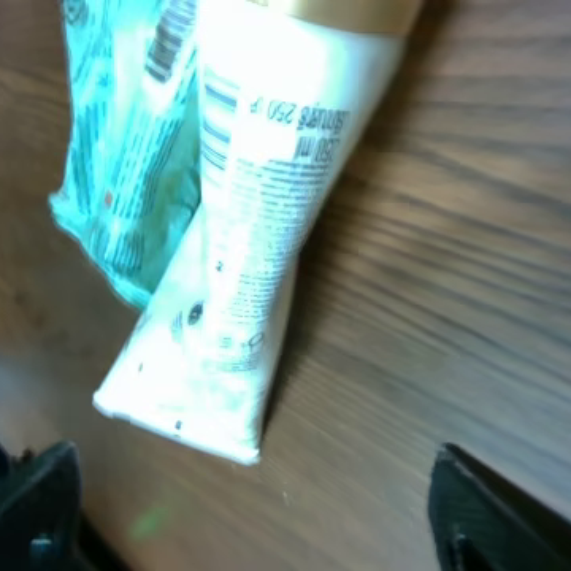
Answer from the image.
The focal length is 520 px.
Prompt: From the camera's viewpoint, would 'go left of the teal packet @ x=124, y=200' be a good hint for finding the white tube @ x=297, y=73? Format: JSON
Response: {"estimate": "no"}

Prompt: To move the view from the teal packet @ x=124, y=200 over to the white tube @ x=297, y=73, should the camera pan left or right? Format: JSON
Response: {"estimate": "right"}

